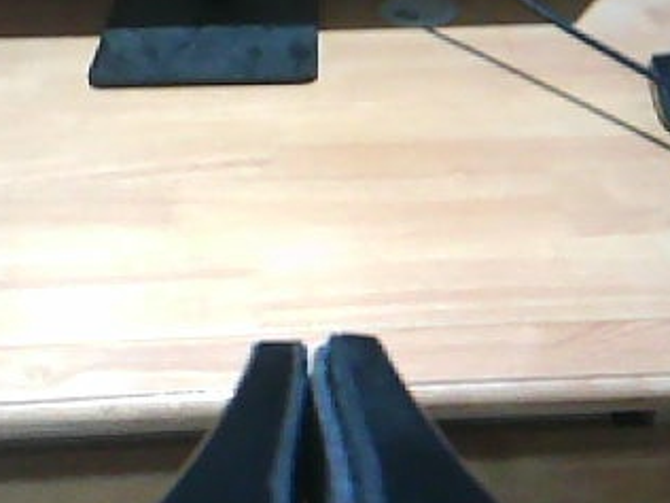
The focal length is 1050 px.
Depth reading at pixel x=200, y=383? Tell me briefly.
Around 21.1 in.
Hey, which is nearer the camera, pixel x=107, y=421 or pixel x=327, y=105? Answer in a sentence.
The closer one is pixel x=107, y=421.
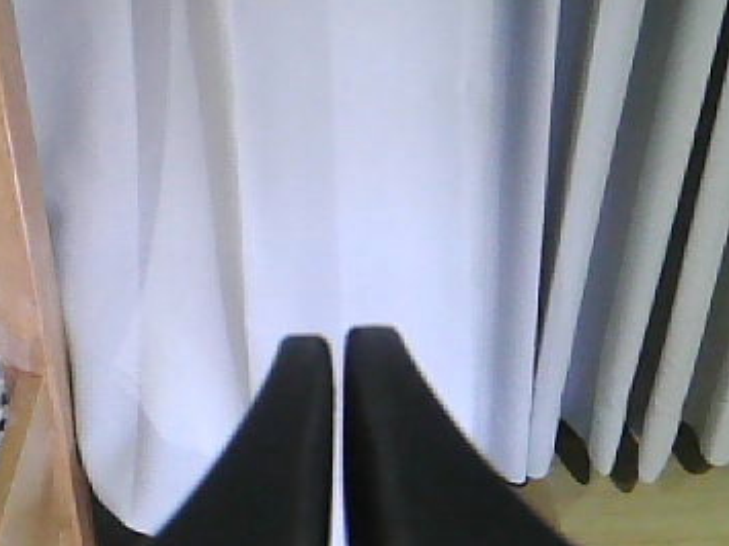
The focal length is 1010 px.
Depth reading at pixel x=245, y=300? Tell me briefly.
Around 36.3 in.
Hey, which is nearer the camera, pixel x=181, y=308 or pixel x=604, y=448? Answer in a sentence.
The closer one is pixel x=181, y=308.
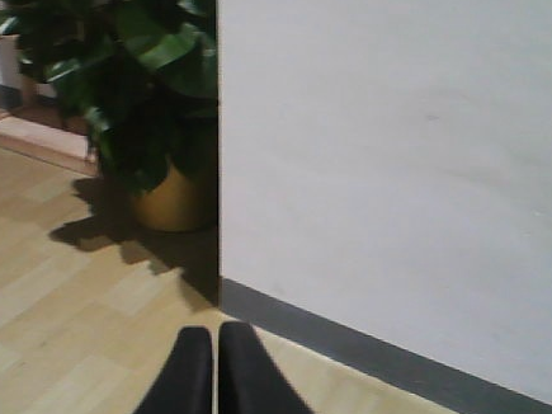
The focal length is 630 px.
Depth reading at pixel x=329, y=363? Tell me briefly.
Around 56.8 in.
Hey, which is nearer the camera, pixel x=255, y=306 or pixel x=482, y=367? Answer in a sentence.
The closer one is pixel x=482, y=367.
